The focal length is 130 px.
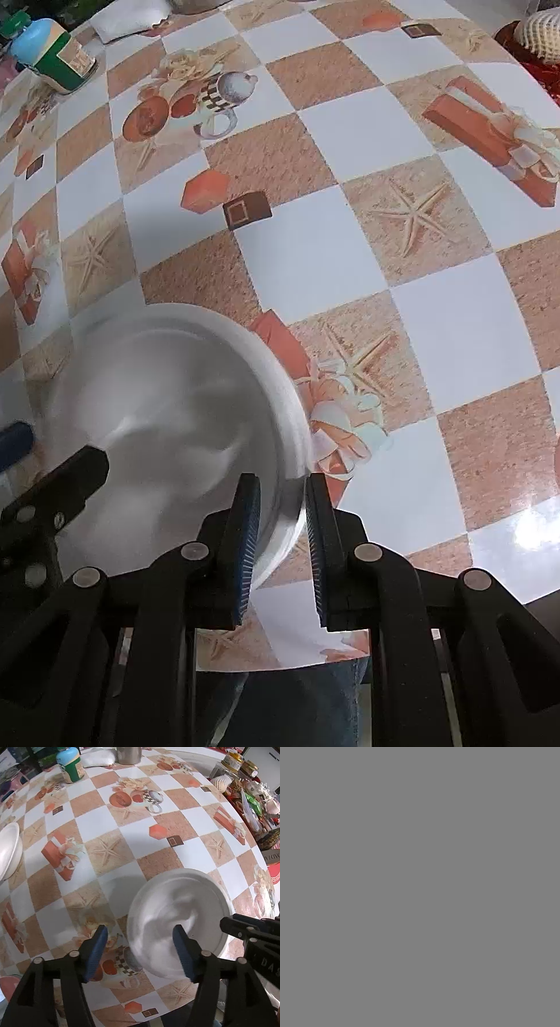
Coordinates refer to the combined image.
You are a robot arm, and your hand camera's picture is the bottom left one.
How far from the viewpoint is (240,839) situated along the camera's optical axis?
0.246 meters

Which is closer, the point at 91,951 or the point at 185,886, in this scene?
the point at 91,951

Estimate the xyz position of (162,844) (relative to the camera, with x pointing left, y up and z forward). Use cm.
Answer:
(-3.9, 7.4, 22.1)

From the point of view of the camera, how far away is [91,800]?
0.761 ft

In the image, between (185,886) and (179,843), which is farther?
(179,843)

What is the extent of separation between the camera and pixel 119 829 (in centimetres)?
22.1

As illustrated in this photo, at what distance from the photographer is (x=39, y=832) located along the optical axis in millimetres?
211

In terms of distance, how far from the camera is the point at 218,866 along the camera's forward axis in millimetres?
225

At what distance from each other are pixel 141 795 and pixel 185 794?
112 mm

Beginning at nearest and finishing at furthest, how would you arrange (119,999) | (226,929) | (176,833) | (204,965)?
(204,965), (226,929), (119,999), (176,833)

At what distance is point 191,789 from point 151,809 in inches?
6.03

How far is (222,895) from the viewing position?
0.521ft

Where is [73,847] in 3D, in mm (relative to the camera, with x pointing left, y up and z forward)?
(118, 72, 209)

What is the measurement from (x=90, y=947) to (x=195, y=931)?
16.3 centimetres

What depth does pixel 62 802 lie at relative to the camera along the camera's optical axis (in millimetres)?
228

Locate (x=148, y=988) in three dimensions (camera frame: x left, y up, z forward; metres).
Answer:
(-0.014, -0.170, 0.175)

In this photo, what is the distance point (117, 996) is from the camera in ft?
0.549

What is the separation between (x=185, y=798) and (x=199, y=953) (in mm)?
318

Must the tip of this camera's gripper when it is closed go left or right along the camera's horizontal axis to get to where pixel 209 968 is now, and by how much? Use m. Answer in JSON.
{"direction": "right", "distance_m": 0.040}

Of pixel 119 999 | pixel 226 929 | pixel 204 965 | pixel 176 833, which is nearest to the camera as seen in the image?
pixel 204 965

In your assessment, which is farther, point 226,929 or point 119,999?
point 119,999

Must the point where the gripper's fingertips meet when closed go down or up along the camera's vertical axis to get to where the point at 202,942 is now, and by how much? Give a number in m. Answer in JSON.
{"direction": "down", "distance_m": 0.043}

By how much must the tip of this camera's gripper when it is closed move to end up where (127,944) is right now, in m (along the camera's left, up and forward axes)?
(0.020, -0.047, 0.058)

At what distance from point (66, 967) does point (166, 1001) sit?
0.216 meters

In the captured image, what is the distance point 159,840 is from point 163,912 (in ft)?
0.407

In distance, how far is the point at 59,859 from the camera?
0.204 meters

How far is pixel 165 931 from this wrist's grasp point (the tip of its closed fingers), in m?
0.070
